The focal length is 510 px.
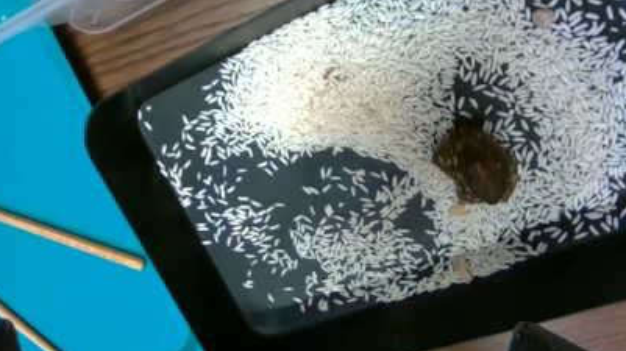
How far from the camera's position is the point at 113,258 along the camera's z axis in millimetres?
314

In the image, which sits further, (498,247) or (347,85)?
(498,247)

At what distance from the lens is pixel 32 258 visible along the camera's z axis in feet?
1.075

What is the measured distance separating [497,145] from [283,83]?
0.112 metres

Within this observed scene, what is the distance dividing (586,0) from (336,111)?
0.408 ft

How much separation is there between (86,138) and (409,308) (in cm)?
20.2

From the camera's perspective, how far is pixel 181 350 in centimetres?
33.8

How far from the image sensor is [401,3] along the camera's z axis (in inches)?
9.76

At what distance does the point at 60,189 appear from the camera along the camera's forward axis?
0.307 meters

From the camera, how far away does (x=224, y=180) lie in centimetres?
29.1

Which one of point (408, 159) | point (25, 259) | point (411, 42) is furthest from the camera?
point (25, 259)

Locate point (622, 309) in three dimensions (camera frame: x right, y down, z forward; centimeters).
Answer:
(16.5, 7.2, 29.0)

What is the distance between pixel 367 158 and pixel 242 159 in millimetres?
69

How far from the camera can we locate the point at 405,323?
0.970ft

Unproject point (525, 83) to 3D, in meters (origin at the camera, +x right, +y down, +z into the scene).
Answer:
(0.102, -0.045, 0.255)

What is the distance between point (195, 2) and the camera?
26.2 centimetres

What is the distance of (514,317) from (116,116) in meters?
0.236

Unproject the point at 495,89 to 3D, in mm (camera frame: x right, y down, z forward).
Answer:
(89, -42, 258)

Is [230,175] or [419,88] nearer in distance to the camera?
[419,88]

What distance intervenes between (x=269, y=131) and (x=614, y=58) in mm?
169

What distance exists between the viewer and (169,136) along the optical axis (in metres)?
0.285

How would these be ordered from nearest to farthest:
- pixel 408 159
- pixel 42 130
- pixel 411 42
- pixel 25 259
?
pixel 411 42 < pixel 408 159 < pixel 42 130 < pixel 25 259
